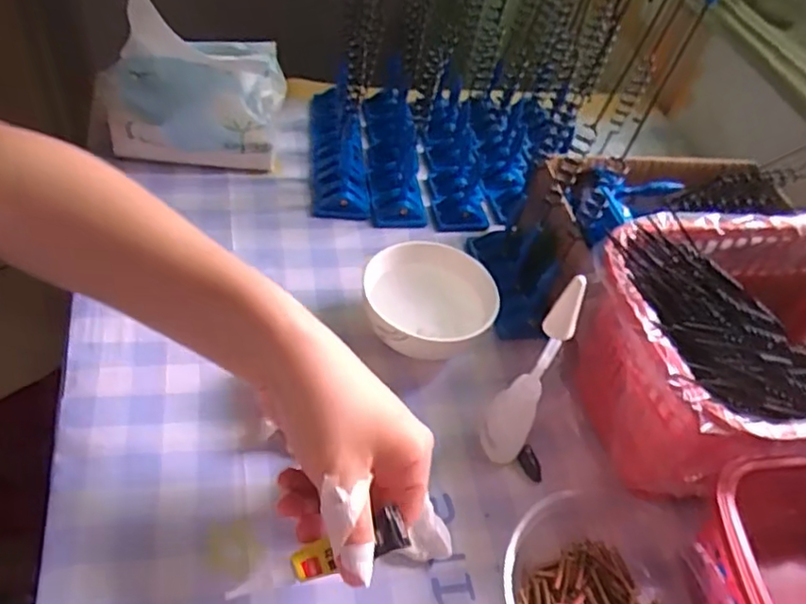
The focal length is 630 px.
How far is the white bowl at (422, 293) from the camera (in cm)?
43.3
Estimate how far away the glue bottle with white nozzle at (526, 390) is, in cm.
34.4
